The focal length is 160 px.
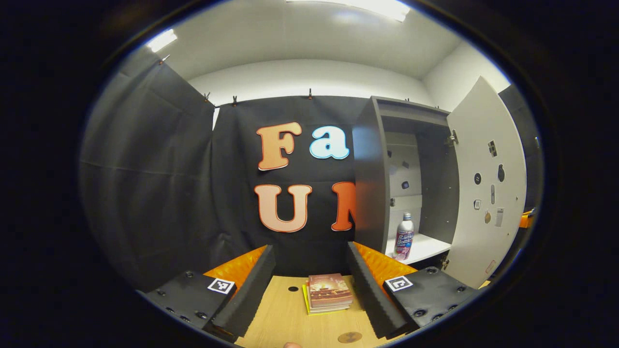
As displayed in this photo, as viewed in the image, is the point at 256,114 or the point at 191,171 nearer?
the point at 191,171

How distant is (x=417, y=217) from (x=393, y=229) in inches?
6.40

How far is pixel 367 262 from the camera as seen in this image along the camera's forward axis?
0.346 feet

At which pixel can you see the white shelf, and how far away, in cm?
(425, 246), 44.7 cm

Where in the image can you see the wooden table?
(280, 319)

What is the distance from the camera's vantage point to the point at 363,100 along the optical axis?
1.021 meters

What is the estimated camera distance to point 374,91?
147.7 centimetres

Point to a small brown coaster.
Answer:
(349, 337)

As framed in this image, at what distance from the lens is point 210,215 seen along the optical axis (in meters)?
0.770

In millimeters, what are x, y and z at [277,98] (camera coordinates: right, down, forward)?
(-244, -686, 1058)

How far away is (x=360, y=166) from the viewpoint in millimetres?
677

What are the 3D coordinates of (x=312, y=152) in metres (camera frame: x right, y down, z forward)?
(0.023, -0.157, 0.948)

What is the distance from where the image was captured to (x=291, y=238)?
0.882 metres

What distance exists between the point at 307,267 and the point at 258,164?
82.2 centimetres

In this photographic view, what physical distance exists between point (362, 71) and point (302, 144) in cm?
171.6

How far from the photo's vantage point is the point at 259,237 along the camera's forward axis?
0.899 m

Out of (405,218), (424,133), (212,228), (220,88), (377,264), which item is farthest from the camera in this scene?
(220,88)

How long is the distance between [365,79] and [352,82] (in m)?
0.244

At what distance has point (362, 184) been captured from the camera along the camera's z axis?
64.9cm

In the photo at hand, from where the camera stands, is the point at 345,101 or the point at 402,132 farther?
the point at 345,101

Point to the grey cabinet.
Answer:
[370, 193]

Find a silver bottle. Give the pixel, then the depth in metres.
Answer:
[404, 237], 0.423 metres
